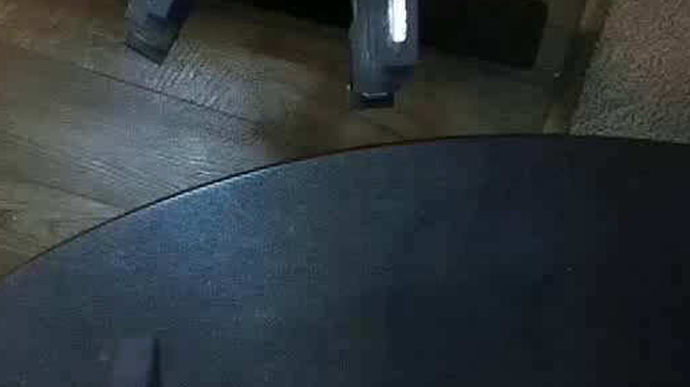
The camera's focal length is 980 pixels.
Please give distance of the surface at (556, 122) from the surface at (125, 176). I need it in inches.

approximately 22.6 inches

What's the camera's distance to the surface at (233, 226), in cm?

approximately 50.1 centimetres

